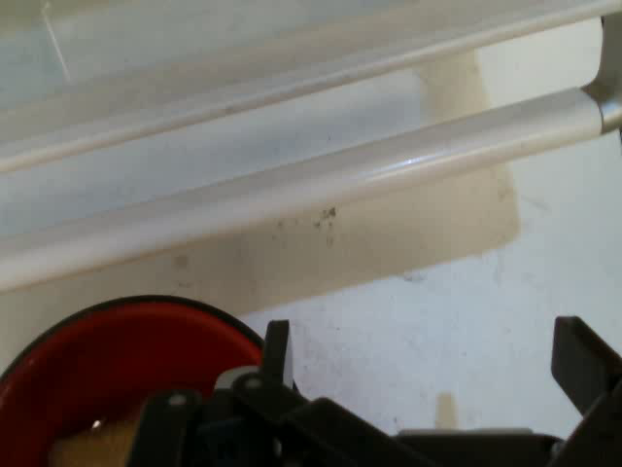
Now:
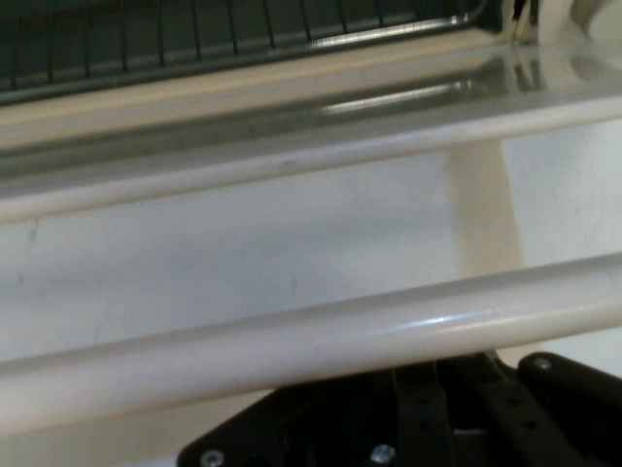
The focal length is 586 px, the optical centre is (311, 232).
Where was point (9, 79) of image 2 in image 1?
out of view
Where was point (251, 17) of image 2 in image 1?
out of view
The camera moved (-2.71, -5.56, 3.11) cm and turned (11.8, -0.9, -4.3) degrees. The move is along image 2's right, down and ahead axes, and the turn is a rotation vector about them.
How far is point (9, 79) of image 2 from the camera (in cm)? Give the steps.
Same point in image 1: out of view, so can't triangulate
Estimated depth ≈ 39.9 cm
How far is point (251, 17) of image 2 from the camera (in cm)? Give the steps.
Same point in image 1: out of view, so can't triangulate
Estimated depth ≈ 41.0 cm
